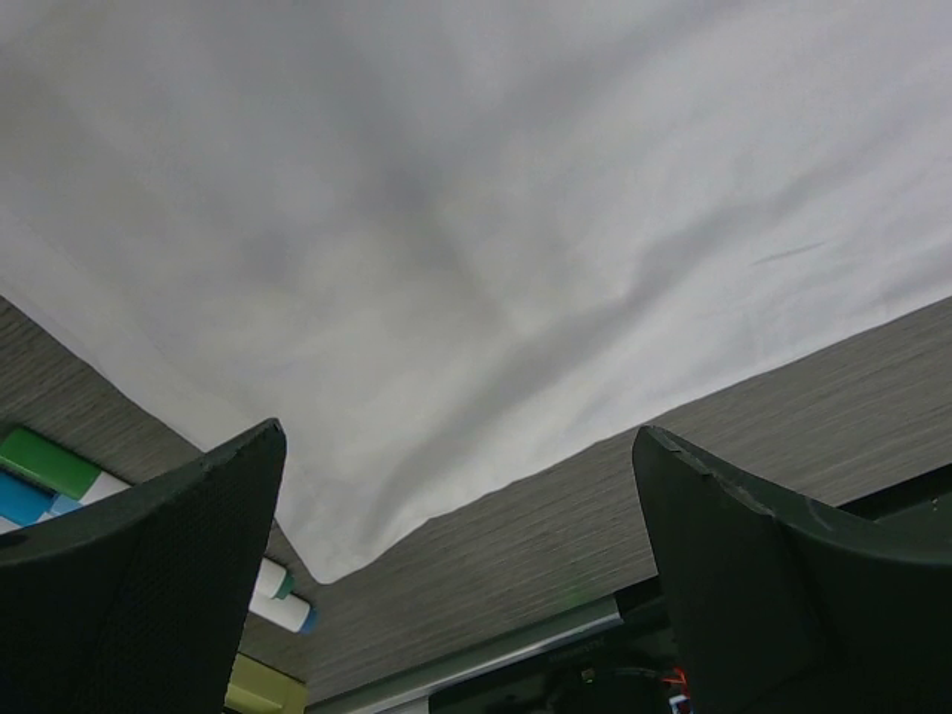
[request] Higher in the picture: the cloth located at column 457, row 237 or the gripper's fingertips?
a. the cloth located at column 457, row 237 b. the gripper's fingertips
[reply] a. the cloth located at column 457, row 237
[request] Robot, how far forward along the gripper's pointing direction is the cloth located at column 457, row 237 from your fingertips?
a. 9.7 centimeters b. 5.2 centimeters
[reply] b. 5.2 centimeters
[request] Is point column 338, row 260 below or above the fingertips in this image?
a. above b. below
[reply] a. above
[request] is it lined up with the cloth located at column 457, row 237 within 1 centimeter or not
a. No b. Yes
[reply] a. No
